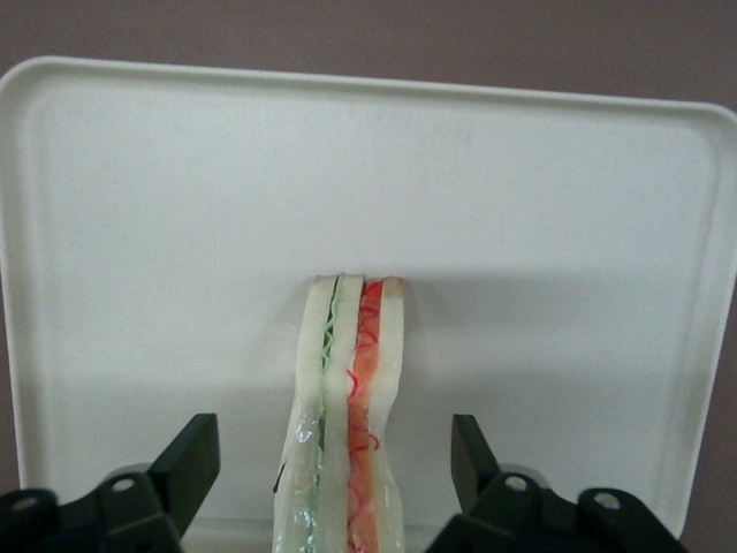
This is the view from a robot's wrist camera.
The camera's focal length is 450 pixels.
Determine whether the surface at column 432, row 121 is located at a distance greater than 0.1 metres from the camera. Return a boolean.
True
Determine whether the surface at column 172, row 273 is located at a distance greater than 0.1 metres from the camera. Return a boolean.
True
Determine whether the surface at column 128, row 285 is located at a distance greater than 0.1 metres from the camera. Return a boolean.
True
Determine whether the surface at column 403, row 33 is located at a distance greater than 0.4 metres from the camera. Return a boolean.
False
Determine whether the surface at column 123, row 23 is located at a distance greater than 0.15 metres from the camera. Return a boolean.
True
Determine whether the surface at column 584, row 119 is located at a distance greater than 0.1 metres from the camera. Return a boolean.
True
